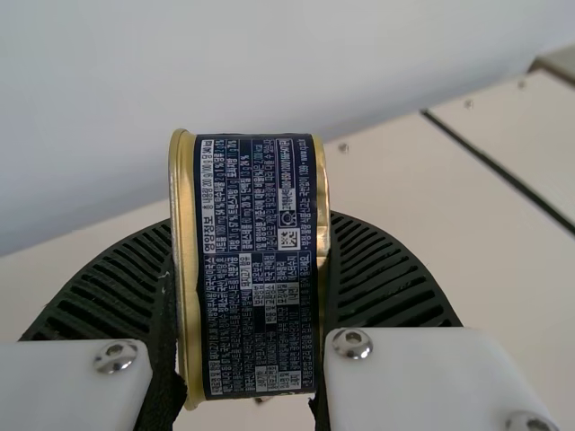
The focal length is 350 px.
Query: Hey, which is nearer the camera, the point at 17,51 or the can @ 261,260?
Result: the can @ 261,260
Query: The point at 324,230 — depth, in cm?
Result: 10.4 cm
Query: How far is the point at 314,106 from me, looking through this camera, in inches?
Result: 18.8 in
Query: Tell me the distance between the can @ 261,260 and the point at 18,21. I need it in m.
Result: 0.310 m
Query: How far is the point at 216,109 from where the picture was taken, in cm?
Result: 41.1 cm
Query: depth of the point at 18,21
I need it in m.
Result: 0.272 m
